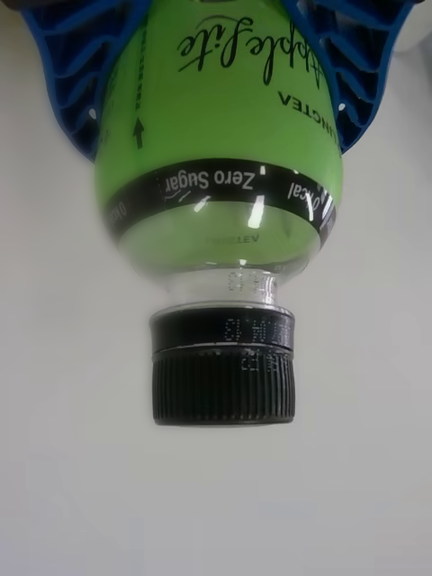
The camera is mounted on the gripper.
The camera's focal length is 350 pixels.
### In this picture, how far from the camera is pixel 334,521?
0.293 metres.

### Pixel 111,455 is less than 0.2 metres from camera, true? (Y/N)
N.

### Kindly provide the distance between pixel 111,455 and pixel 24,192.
0.194 metres.

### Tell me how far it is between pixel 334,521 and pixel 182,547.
0.134 metres.

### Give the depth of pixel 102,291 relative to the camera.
0.260 metres.

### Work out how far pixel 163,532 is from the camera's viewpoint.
0.239 metres.

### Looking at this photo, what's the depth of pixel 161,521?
0.240 metres.

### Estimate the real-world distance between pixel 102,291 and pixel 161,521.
0.166 metres.

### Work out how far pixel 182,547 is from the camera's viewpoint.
0.241 metres.

